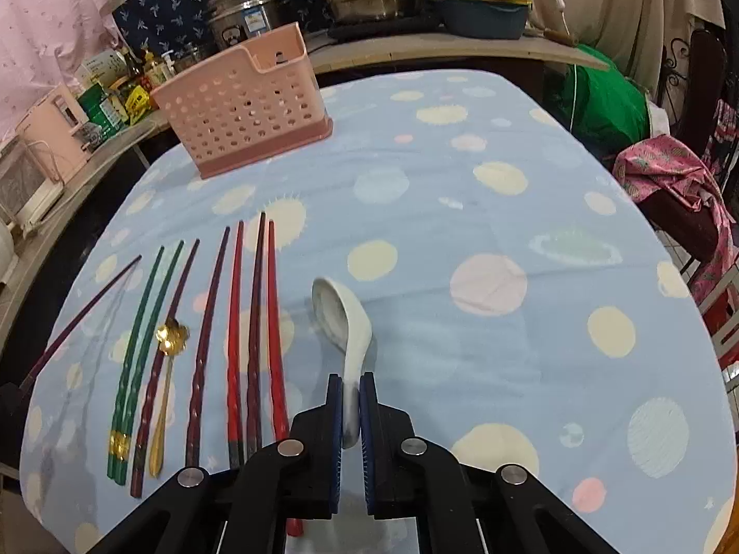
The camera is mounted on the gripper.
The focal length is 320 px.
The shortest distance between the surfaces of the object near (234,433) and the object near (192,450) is 0.019 m.
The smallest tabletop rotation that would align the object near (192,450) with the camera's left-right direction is 83 degrees.
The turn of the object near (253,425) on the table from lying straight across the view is 82 degrees.
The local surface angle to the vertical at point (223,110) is 1 degree.
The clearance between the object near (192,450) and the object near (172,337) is 0.015 m.
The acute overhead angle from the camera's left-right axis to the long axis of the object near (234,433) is 87 degrees.
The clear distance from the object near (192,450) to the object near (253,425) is 0.032 m.
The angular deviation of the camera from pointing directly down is 40 degrees.
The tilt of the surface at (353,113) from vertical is 90 degrees.
